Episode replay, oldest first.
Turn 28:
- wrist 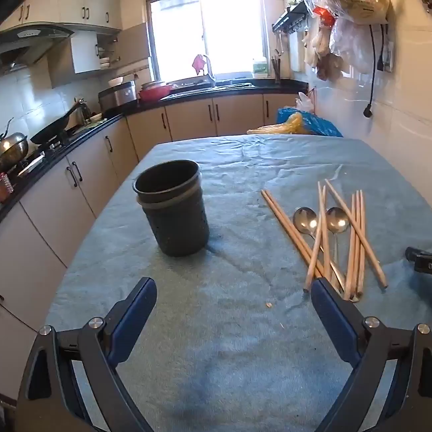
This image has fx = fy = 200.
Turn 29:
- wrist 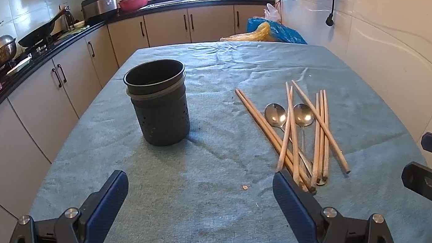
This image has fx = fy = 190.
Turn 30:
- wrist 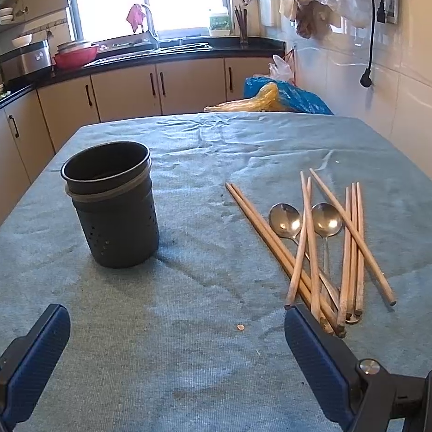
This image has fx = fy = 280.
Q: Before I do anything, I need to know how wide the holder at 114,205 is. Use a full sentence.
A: The holder at 114,205 is approximately 7.0 centimetres in width.
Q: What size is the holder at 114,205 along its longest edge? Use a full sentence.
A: The overall length of the holder at 114,205 works out to 12.6 centimetres.
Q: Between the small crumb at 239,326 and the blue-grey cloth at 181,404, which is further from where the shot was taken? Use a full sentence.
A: Between the blue-grey cloth at 181,404 and the small crumb at 239,326, the more distant from the lens is the small crumb.
